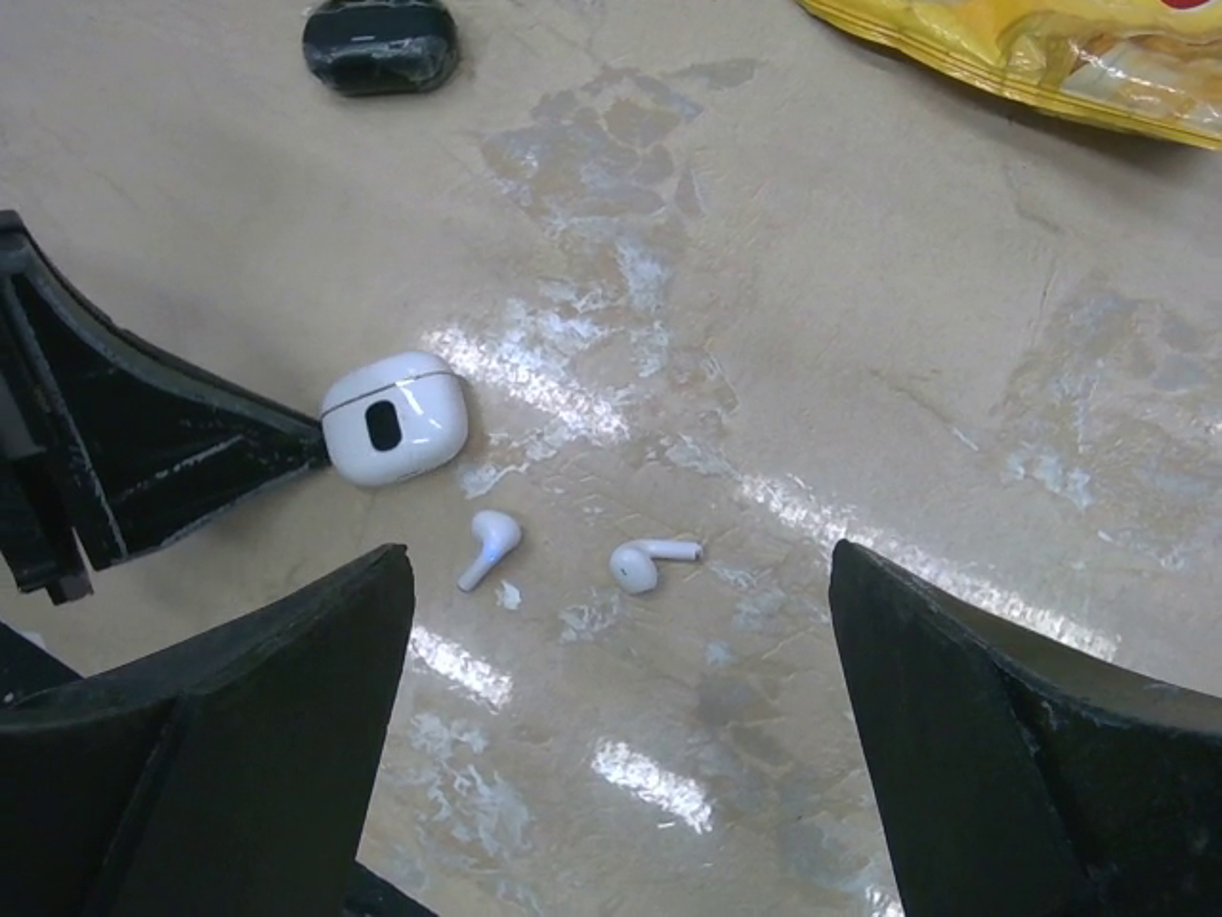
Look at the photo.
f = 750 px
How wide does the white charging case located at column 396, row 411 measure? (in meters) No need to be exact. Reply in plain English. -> The estimated width of the white charging case located at column 396, row 411 is 0.05 meters.
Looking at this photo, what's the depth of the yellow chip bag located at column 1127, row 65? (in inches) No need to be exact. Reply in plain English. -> The yellow chip bag located at column 1127, row 65 lies at roughly 9 inches from the camera.
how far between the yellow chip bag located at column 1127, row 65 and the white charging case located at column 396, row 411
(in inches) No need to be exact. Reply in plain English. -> The direct distance between the yellow chip bag located at column 1127, row 65 and the white charging case located at column 396, row 411 works out to 10 inches.
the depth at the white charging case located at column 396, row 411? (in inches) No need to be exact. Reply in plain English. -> The distance between the lens and the white charging case located at column 396, row 411 is 11 inches.
